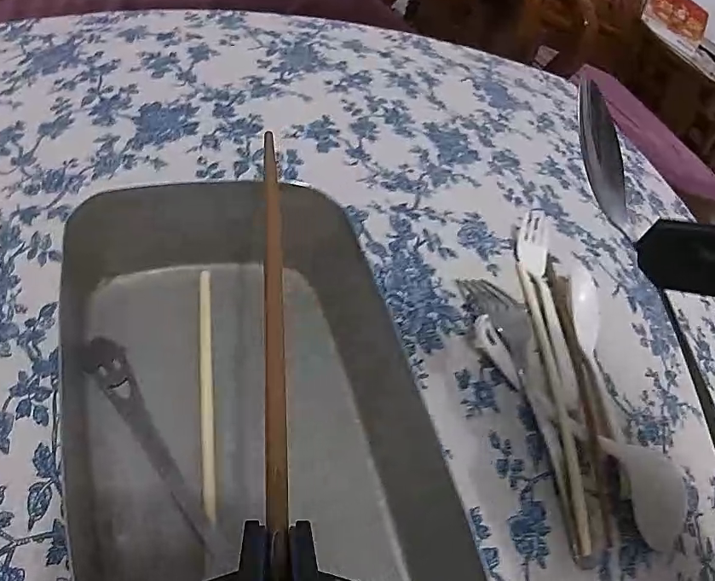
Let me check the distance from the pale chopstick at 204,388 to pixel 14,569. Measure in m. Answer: 0.110 m
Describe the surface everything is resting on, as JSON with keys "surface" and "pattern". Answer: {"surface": "table covered with a cloth", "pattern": "blue flowers and leaves on white"}
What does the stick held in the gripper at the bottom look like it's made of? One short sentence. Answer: It looks like it's made of brown wood.
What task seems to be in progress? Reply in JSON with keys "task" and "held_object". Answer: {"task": "moving or sorting utensils between the pile and the container", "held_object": "brown chopstick"}
